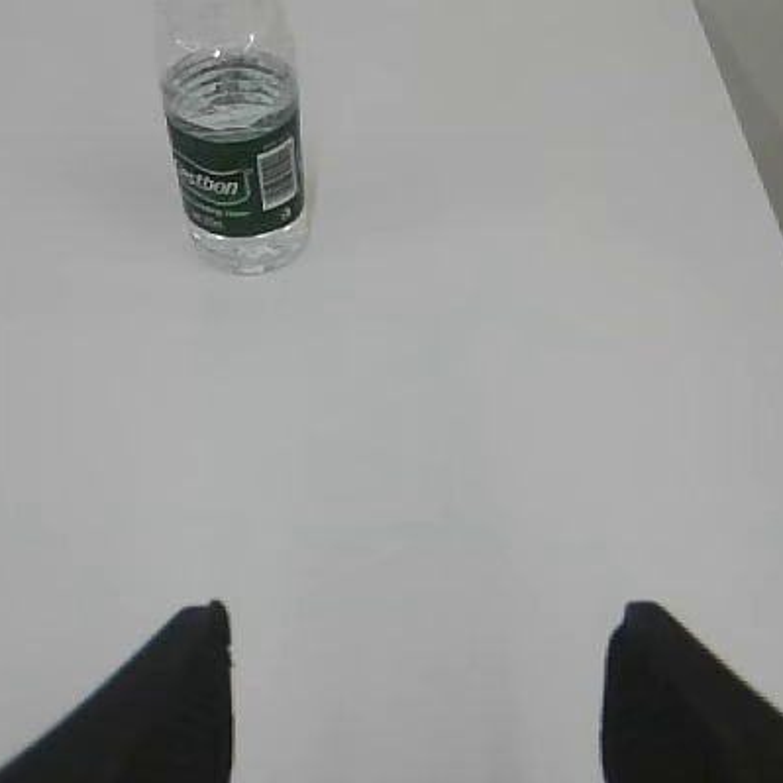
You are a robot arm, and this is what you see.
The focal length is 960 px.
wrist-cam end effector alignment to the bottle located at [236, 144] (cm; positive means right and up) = (-7, 2)
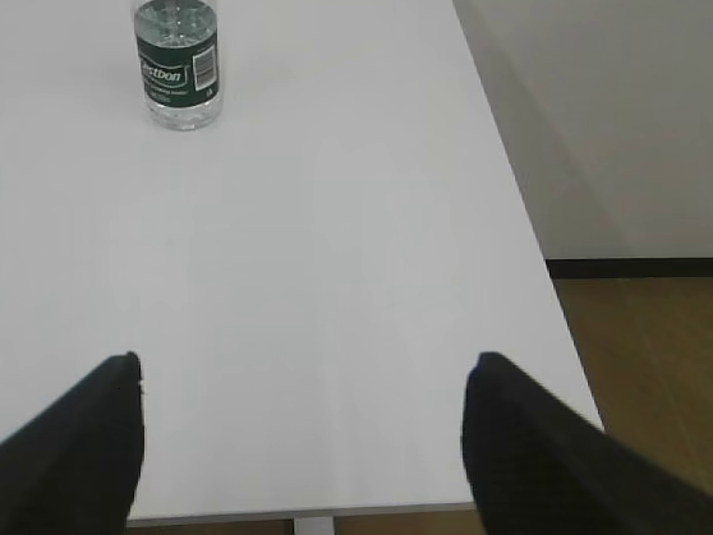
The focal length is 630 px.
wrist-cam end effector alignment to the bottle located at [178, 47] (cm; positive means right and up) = (-7, 2)
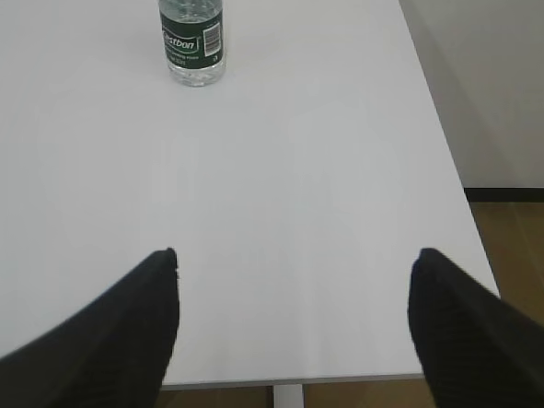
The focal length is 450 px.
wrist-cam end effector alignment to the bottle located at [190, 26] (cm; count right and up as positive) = (-8, 2)
